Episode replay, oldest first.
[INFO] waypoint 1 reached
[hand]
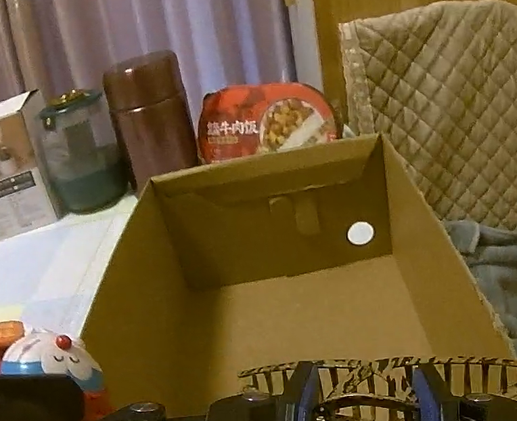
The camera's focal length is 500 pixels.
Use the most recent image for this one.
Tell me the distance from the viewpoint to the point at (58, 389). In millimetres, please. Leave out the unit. 137
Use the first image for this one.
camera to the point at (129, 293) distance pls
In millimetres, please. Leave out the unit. 354
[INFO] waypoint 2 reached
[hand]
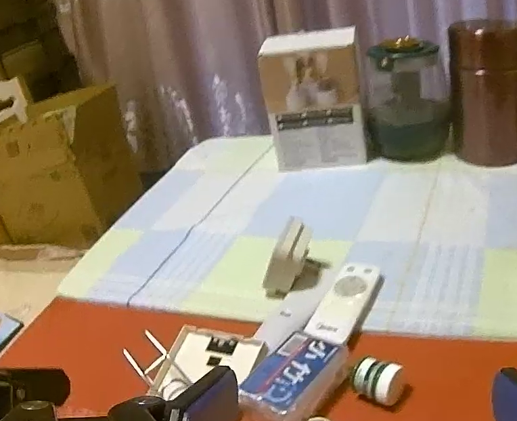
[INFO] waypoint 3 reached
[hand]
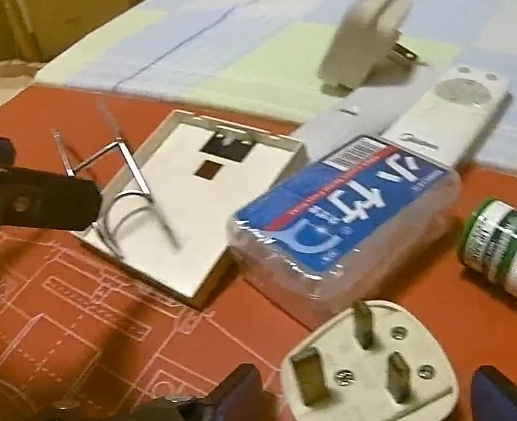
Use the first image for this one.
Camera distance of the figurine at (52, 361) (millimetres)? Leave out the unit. 156
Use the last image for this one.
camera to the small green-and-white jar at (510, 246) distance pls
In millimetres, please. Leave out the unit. 163
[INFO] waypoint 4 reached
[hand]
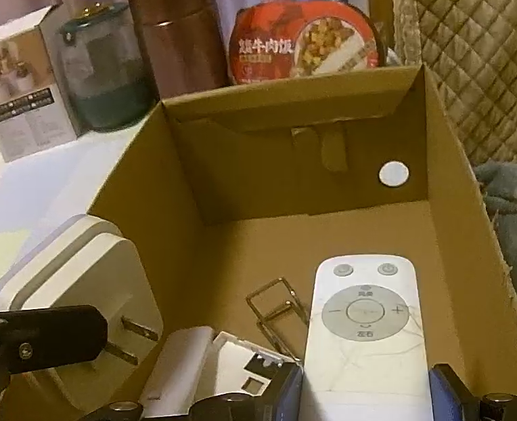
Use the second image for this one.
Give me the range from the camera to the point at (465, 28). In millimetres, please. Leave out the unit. 597
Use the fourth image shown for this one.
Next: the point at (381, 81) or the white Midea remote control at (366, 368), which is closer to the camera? white Midea remote control at (366, 368)
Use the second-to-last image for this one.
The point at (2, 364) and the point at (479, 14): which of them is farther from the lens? point at (479, 14)
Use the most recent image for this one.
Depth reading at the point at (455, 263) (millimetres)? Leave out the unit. 312
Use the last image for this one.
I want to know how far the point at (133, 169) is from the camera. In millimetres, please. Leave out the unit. 350
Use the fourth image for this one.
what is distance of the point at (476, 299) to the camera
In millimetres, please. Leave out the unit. 248
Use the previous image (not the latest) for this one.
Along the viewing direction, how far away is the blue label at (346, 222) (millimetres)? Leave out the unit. 180
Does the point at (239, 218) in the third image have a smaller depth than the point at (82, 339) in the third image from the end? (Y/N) Y
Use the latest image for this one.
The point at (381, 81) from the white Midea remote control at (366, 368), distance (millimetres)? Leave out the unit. 274
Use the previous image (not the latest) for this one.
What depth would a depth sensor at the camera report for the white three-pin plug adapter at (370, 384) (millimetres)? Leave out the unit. 141
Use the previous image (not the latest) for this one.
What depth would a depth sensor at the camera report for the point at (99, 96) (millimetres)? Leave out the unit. 375
